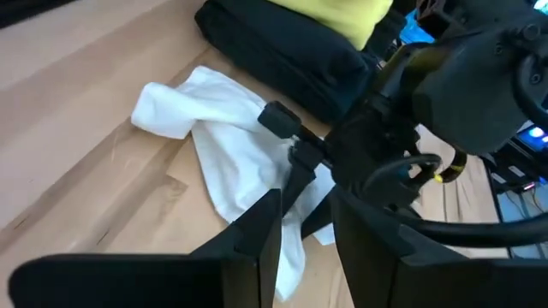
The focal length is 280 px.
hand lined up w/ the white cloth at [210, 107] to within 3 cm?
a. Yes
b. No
b. No
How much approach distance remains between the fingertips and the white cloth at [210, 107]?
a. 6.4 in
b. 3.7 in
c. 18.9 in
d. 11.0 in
a. 6.4 in
